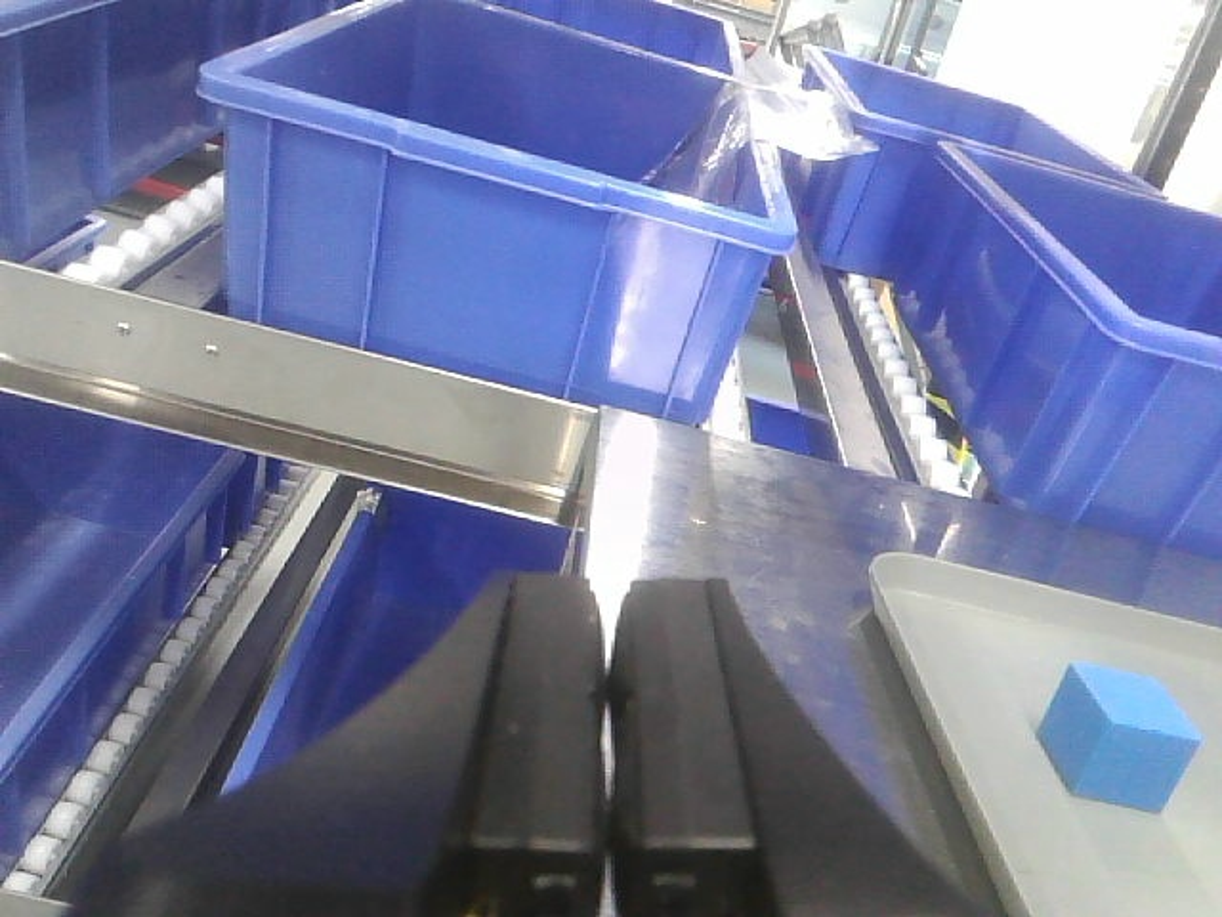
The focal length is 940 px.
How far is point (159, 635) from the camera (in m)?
1.005
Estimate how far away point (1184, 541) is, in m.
0.622
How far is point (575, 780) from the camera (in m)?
0.080
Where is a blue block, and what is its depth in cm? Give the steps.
Pixel: (1121, 734)
Opposite edges: (1101, 800), (1137, 673)
Size in the image = √((1137 − 1101)² + (800 − 673)²) = 132 px
Actual size ≈ 4.9 cm
Distance = focal length × actual size ÷ size in the image = 940 × 4.9 ÷ 132 = 34.9 cm
